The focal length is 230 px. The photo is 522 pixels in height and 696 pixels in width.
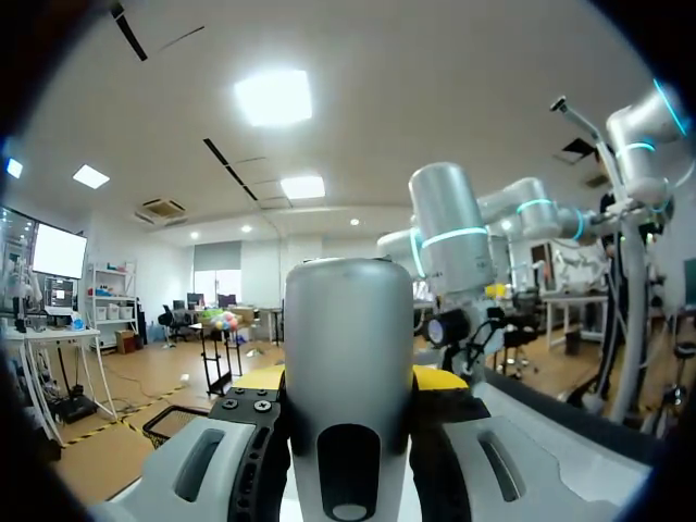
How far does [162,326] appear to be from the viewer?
3843 millimetres

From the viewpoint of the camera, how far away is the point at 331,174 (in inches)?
118.48

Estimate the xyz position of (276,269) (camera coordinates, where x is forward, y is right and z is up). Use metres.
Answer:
(4.900, -1.689, -0.004)

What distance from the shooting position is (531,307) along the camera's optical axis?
2.33 metres

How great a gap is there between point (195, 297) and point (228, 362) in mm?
3253

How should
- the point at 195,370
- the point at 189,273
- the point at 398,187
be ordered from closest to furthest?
the point at 195,370, the point at 398,187, the point at 189,273

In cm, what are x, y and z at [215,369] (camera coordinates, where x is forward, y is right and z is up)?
(250.3, -185.9, -135.7)

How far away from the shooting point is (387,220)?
15.918 feet

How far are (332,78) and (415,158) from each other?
160.9 cm

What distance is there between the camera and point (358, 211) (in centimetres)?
431.8

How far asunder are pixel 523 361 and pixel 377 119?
3.10 metres

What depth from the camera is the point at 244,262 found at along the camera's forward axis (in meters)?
4.87

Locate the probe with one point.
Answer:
(348, 327)

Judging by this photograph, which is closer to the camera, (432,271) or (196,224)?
(432,271)

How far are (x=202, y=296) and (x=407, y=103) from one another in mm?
5503

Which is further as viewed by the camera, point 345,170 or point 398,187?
point 398,187

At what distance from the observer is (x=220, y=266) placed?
189.29 inches

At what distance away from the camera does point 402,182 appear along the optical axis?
10.882ft
